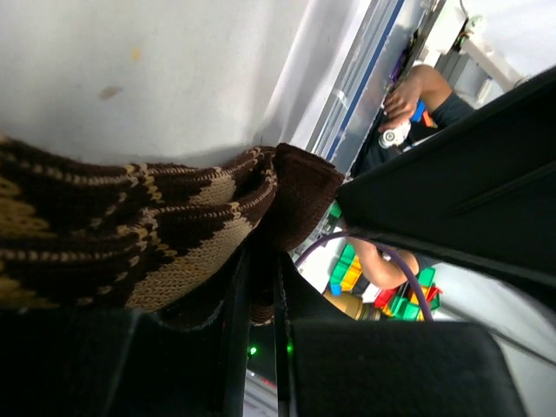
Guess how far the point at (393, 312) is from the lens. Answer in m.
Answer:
approximately 2.126 meters
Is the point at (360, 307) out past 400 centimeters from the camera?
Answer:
no
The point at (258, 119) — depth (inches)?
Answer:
approximately 4.5 inches
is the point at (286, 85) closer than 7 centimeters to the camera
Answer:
no
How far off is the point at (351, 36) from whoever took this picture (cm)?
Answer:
approximately 18.3 centimeters
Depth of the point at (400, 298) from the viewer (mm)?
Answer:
approximately 2127 millimeters
